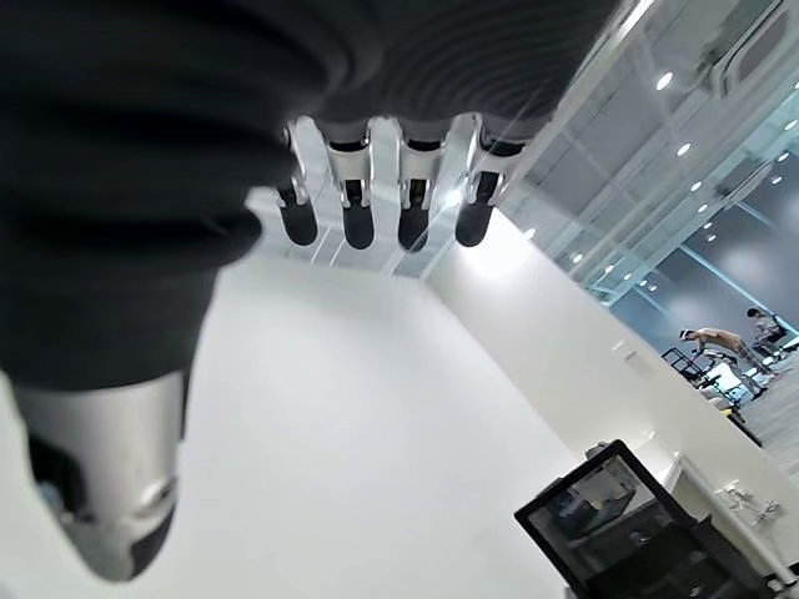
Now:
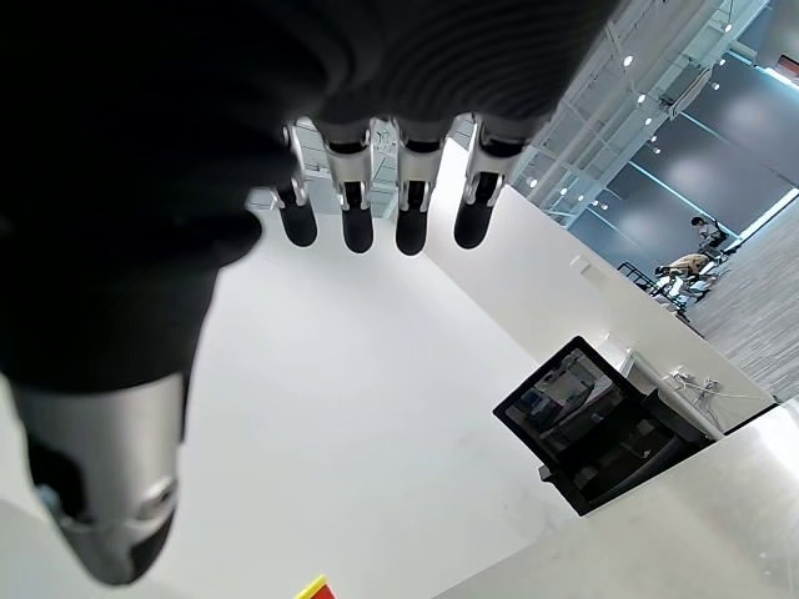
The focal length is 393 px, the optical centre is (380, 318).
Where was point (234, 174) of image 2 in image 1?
on the gripper
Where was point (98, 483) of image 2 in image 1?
on the gripper
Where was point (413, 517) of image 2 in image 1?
out of view
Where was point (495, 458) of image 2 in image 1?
[513, 566]
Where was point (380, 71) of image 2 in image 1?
on the gripper
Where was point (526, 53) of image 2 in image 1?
on the gripper
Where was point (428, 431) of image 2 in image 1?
[439, 523]
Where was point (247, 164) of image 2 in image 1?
on the gripper
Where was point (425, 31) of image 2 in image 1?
on the gripper
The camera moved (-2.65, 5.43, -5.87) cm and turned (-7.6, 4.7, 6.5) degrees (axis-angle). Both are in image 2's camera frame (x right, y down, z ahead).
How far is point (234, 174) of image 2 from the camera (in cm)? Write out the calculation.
In image 1: it moves with the camera, so can't triangulate
Depth by eye ≈ 5.6 cm
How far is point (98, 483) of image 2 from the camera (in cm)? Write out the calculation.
In image 1: it moves with the camera, so can't triangulate
Depth by eye ≈ 6.2 cm
